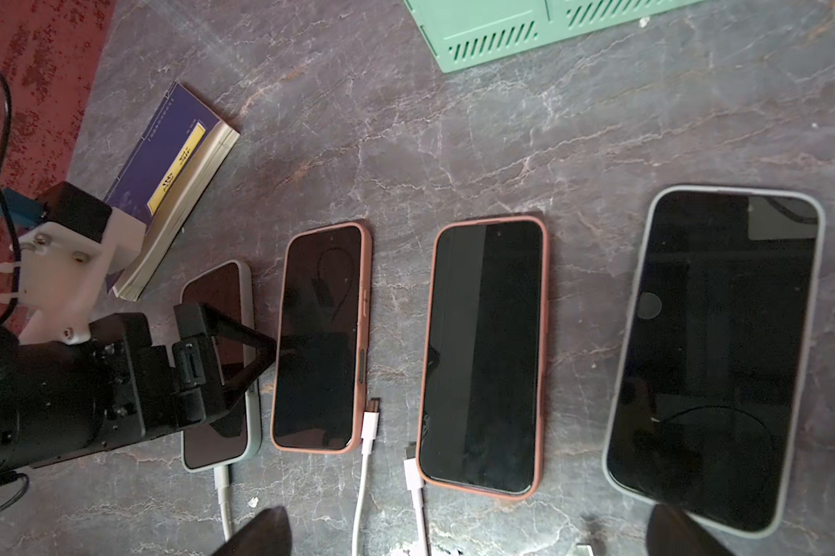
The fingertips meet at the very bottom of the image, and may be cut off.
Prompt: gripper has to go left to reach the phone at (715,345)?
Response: No

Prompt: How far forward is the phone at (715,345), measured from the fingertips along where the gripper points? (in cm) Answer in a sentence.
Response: The approach depth from the fingertips to the phone at (715,345) is about 10 centimetres.

